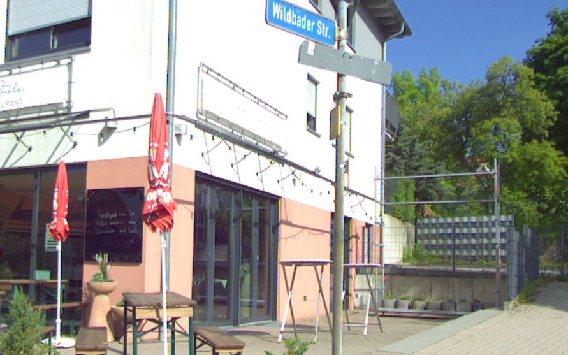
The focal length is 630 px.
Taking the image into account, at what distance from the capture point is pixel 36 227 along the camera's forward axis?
368 inches

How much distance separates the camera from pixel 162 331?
857 centimetres

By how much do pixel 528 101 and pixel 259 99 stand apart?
18732mm

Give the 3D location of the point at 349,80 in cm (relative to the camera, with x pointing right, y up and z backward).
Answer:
(41, 61, -439)

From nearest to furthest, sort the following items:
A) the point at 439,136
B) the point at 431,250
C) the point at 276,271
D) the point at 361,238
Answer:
1. the point at 276,271
2. the point at 361,238
3. the point at 431,250
4. the point at 439,136

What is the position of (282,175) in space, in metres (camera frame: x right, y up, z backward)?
(-0.07, 0.02, -13.07)

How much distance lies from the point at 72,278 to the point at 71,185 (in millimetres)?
2238

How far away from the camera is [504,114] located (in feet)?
88.3

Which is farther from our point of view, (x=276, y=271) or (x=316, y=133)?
(x=316, y=133)

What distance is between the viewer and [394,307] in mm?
15214

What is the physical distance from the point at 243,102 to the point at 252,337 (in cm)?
412

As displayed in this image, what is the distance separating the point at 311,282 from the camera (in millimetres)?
14473

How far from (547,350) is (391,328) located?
4.03 metres

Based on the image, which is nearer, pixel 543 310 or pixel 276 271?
pixel 543 310

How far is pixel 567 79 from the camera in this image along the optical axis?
29.9m

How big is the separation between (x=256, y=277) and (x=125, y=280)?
13.0 ft

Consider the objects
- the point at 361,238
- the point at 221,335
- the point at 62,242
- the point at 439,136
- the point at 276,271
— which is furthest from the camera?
the point at 439,136

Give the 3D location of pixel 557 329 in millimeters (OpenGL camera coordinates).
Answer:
(3669, -2018, -9279)

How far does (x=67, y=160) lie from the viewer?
9.15m

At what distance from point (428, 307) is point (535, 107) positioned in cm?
1446

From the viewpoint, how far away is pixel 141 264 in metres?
8.40

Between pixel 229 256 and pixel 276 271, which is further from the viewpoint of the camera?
pixel 276 271

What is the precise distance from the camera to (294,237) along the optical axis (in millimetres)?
13631
